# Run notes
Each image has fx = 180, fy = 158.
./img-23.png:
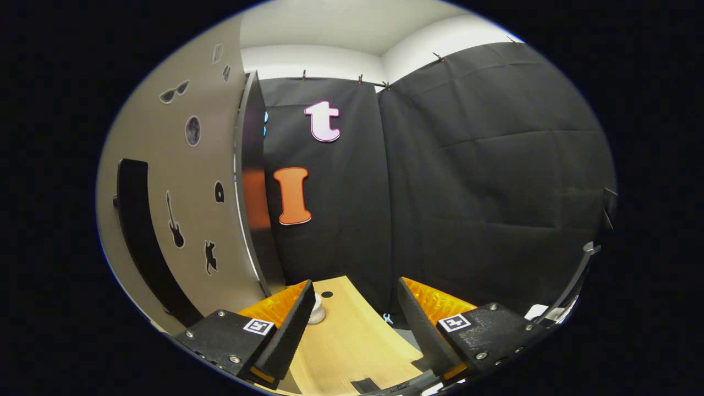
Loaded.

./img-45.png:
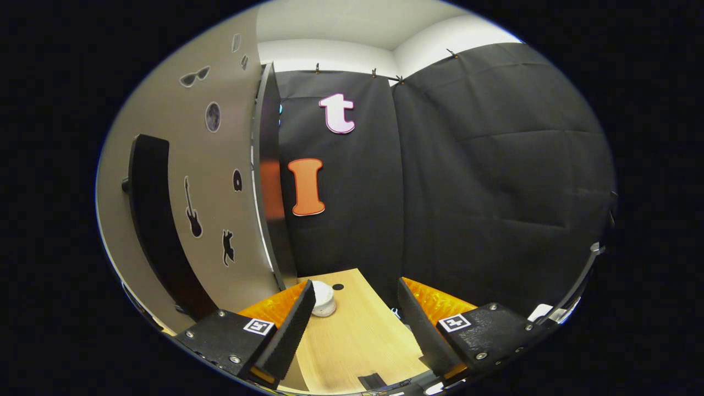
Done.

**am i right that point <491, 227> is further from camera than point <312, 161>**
nope

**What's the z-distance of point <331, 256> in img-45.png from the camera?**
43.2 cm

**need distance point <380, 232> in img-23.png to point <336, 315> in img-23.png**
27.9 cm

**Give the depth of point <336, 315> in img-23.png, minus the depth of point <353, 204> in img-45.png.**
-16.8 cm

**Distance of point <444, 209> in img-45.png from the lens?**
36.9 cm

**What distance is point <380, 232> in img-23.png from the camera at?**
48.0 cm

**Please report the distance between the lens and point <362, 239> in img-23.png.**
46.1 cm

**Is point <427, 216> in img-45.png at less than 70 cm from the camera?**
yep

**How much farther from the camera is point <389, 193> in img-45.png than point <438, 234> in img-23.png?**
9.7 cm

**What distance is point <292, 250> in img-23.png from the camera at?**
39.3 cm

